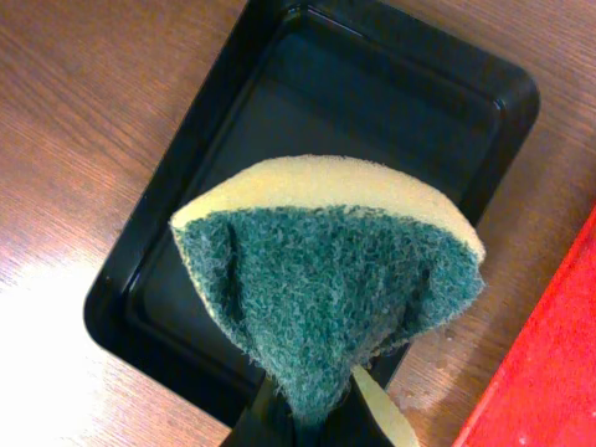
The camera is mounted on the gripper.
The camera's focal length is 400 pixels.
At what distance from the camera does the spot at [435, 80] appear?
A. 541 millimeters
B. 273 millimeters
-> B
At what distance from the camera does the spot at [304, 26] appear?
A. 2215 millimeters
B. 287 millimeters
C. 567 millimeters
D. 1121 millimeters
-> B
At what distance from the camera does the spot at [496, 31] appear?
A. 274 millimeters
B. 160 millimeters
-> A
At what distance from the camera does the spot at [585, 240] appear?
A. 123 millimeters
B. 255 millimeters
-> B
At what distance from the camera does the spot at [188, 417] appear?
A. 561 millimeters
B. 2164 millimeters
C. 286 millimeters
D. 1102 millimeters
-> C
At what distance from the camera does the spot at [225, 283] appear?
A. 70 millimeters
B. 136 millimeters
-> A
